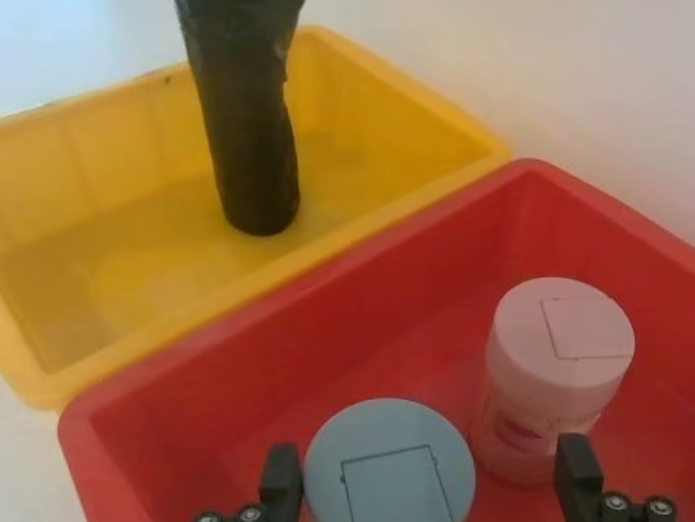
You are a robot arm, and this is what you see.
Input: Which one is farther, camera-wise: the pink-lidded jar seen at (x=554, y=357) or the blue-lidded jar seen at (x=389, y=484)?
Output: the pink-lidded jar
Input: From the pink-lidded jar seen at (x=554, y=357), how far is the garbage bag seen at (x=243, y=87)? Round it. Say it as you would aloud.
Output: seven inches
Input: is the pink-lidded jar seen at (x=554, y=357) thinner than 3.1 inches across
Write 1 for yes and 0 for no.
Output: 1
